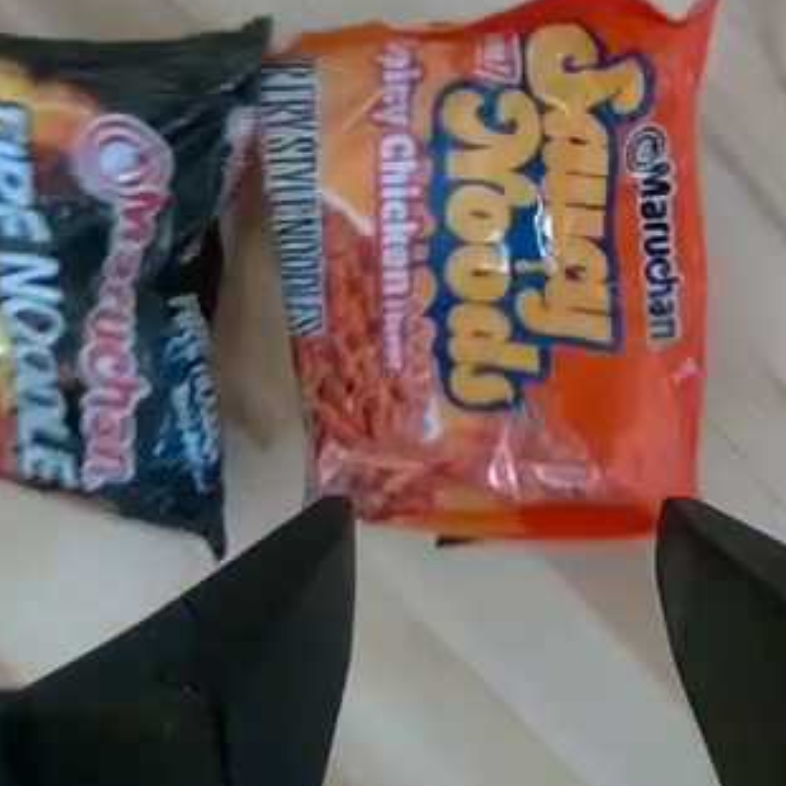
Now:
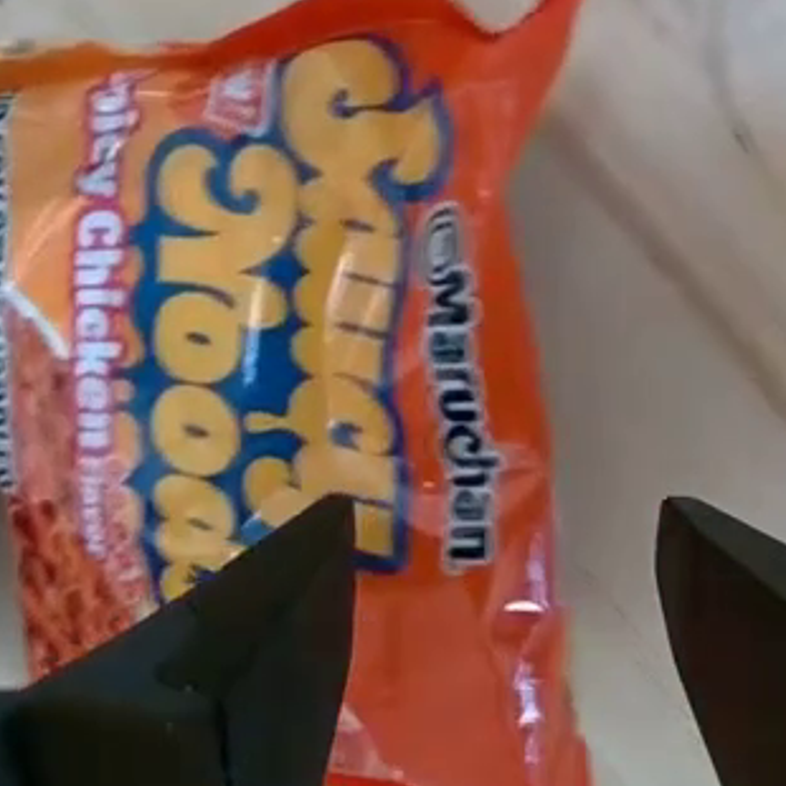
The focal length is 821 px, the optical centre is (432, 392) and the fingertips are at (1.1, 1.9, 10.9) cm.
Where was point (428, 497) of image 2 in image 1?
[634, 304]
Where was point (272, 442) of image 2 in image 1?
[531, 278]
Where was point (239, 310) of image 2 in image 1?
[507, 195]
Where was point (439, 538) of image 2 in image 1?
[643, 328]
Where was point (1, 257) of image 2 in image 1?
[314, 169]
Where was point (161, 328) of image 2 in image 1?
[450, 209]
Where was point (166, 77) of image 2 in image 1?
[435, 45]
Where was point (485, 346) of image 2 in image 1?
[676, 208]
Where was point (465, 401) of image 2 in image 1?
[662, 242]
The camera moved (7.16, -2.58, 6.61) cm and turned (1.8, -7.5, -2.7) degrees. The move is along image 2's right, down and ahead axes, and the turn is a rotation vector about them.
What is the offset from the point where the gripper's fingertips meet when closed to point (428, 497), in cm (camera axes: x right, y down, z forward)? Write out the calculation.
Same point in image 1: (634, 304)
Lens distortion: small
Corrected for the turn = (634, 304) rotated by (-1.8, 7.5, 2.7) degrees = (755, 339)
Shift in x = 755 - 428 = 327 px
Pixels from centre = 755 - 432 = 323 px
Depth = (focal length * move right - pixels from centre * move ahead) / shift = (821 * 7.16 - 323 * 6.61) / 327 = (5878.36 - 2135.03) / 327 = 3743.33 / 327 = 11.4 cm
Right of the camera = (x - centre x) * depth / focal length = (428 - 432) * 11.4 / 821 = -0.1 cm
Down from the camera = (y - centre y) * depth / focal length = (497 - 392) * 11.4 / 821 = 1.5 cm
Offset = (right, down, depth) - fingertips = (-0.1, 1.5, 11.4) - (1.1, 1.9, 10.9) = (-1.2, -0.4, 0.5) cm
Between the fingers? maybe
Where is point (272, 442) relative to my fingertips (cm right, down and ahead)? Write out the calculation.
Same point in image 1: (531, 278)
Lens distortion: small
Corrected for the turn = (531, 278) rotated by (-1.8, 7.5, 2.7) degrees = (647, 309)
Shift in x = 647 - 272 = 375 px
Pixels from centre = 647 - 432 = 215 px
Depth = (focal length * move right - pixels from centre * move ahead) / shift = (821 * 7.16 - 215 * 6.61) / 375 = (5878.36 - 1421.15) / 375 = 4457.21 / 375 = 11.9 cm
Right of the camera = (x - centre x) * depth / focal length = (272 - 432) * 11.9 / 821 = -2.3 cm
Down from the camera = (y - centre y) * depth / focal length = (442 - 392) * 11.9 / 821 = 0.7 cm
Offset = (right, down, depth) - fingertips = (-2.3, 0.7, 11.9) - (1.1, 1.9, 10.9) = (-3.4, -1.2, 1.0) cm
Between the fingers? maybe
